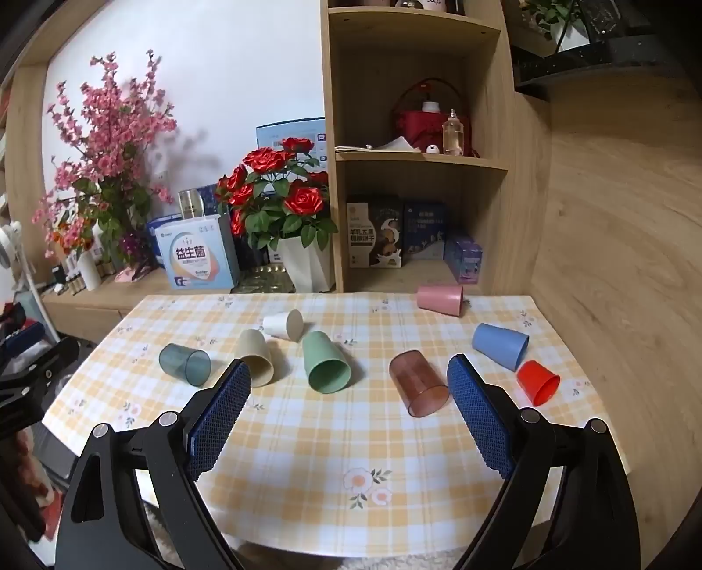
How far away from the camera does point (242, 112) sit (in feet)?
2.648

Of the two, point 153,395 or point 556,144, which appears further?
point 556,144

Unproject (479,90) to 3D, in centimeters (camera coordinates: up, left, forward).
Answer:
(58.2, -38.7, 55.6)

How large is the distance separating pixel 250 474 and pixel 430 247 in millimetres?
873

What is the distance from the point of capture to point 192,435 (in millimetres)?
63

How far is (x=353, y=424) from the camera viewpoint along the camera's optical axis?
14.92 inches

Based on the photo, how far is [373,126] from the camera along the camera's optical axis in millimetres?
785

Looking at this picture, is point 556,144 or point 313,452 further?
point 556,144

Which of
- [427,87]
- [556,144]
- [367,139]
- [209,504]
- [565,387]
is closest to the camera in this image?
[209,504]

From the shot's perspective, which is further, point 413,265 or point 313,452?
point 413,265

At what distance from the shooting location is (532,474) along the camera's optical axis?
45mm

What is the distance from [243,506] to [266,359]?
0.811ft

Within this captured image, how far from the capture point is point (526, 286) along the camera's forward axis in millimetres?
662

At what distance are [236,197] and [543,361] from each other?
75.4 cm

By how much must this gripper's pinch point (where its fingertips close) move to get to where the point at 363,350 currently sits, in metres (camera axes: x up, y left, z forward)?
(-0.083, -0.033, 0.400)

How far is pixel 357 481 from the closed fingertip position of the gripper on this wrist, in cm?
27.1

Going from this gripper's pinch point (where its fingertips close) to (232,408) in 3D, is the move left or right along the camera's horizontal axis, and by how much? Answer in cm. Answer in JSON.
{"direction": "left", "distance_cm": 4.5}

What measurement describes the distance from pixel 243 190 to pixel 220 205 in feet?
0.523

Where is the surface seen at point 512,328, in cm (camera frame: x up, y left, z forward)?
(-8.8, -39.3, 55.2)

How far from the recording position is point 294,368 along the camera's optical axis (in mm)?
492

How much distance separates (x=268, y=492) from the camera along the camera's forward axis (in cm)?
27.7

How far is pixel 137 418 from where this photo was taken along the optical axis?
35.2 cm

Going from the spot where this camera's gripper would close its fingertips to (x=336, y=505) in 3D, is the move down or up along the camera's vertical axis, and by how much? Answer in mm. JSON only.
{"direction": "down", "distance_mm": 235}

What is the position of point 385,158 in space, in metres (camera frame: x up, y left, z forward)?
(0.285, -0.084, 0.533)

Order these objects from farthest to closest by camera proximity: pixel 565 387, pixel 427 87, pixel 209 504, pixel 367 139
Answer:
pixel 367 139, pixel 427 87, pixel 565 387, pixel 209 504

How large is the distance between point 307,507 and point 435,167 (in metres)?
0.995

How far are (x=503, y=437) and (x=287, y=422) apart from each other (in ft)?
1.266
